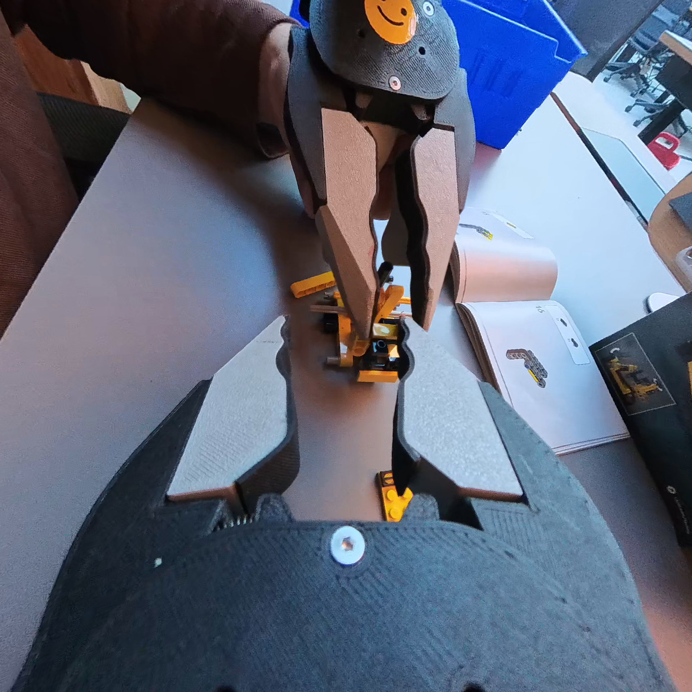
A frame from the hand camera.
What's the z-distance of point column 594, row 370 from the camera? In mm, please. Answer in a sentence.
Along the camera's viewing axis, point column 594, row 370 is 225 millimeters out.
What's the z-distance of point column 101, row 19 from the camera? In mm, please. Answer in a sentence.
Along the camera's viewing axis, point column 101, row 19 is 207 millimeters out.
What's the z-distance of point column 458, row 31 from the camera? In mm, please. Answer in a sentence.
Along the camera's viewing axis, point column 458, row 31 is 281 millimeters out.
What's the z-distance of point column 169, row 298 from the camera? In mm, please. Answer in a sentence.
Along the camera's viewing axis, point column 169, row 298 is 176 millimeters out.
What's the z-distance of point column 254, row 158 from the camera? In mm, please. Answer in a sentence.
Along the camera's viewing axis, point column 254, row 158 is 254 millimeters out.
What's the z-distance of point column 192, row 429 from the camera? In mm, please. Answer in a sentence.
Along the camera's viewing axis, point column 192, row 429 is 75 millimeters out.
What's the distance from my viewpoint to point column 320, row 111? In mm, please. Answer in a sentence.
The z-distance from the camera to point column 320, row 111 is 124 millimeters.
